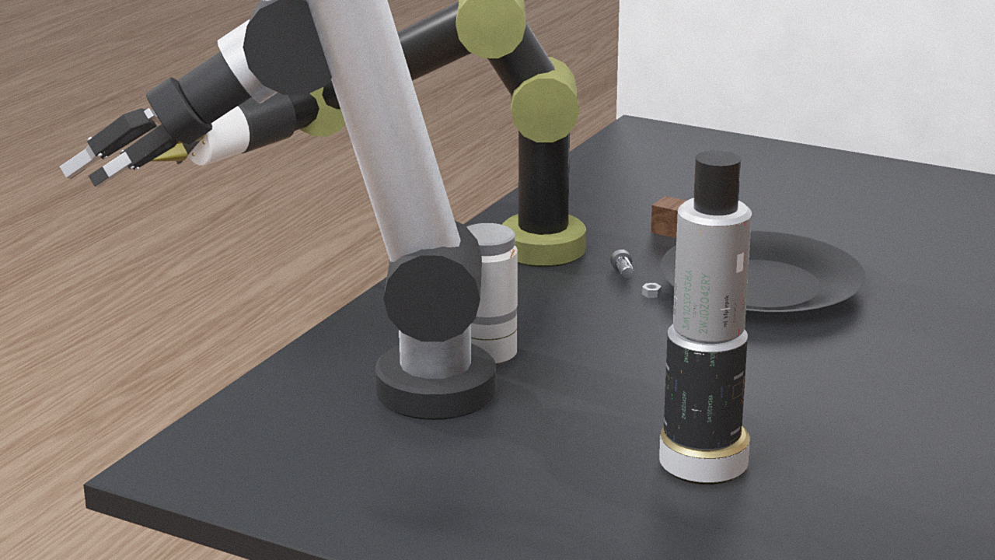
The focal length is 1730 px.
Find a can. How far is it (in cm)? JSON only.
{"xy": [704, 392], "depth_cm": 159.4}
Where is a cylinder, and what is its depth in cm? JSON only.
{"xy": [717, 183], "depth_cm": 152.8}
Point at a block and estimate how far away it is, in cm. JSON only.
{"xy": [665, 216], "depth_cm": 218.8}
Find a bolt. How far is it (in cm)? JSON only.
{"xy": [623, 263], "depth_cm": 207.1}
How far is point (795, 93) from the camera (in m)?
2.50
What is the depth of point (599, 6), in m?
5.97
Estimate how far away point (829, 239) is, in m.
2.18
